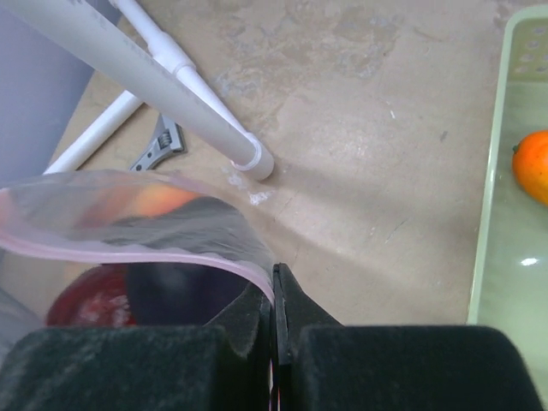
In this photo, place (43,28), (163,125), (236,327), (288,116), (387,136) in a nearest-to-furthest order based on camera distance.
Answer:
(236,327)
(43,28)
(387,136)
(288,116)
(163,125)

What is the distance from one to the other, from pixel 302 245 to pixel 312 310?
0.906 feet

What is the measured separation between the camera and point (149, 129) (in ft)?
1.545

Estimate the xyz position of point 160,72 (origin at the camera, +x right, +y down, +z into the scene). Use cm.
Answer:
(-6.9, -8.1, 22.8)

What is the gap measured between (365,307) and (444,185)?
134 mm

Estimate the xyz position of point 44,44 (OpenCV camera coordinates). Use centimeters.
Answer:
(-30.4, -21.2, 49.3)

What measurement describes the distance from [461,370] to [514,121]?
1.208ft

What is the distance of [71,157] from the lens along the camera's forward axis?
0.480m

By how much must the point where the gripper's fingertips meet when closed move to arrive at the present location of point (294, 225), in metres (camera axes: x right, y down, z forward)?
(0.021, -0.008, 0.230)

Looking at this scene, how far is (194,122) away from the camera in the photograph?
27.4 centimetres

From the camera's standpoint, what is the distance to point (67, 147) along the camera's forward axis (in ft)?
1.696

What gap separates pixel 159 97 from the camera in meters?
0.237

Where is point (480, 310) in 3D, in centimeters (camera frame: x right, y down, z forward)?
(17.3, 8.8, 30.5)

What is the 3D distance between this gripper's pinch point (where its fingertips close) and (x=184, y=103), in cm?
15.5

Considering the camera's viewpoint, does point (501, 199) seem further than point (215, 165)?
No

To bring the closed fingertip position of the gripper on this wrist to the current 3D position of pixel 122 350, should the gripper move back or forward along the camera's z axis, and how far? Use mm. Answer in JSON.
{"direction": "back", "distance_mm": 115}

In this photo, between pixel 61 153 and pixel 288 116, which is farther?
pixel 61 153

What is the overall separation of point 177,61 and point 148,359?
0.458 m

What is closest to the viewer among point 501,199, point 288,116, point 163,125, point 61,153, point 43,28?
point 43,28

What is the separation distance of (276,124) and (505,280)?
0.873 feet

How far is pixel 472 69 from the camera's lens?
1.157 ft

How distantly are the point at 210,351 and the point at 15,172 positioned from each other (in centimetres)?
60.2

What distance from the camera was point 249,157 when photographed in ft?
1.144

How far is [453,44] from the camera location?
0.364 m

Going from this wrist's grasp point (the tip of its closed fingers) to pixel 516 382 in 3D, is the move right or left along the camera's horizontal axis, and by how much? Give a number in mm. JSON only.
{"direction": "right", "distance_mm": 21}

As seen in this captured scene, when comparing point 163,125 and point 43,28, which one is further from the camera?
point 163,125

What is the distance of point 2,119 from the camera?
48.0 cm
